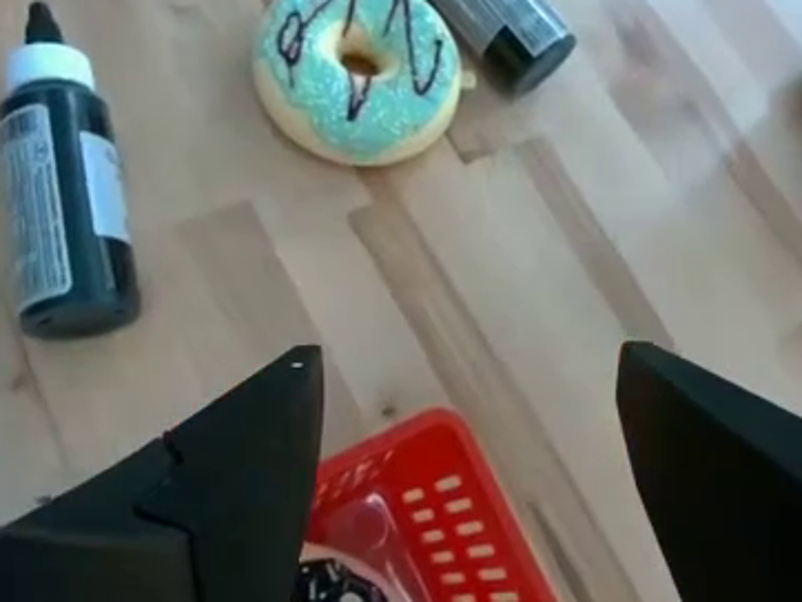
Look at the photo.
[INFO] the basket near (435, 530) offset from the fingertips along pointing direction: 3.0in
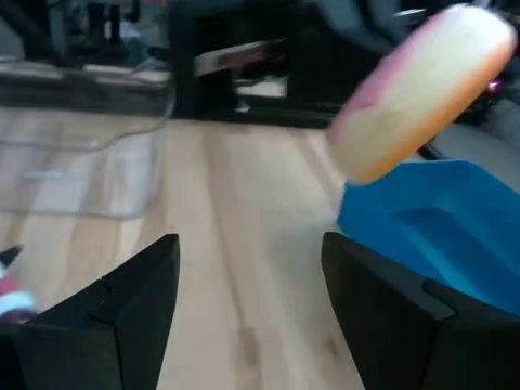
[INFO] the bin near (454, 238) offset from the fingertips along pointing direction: 10.7in
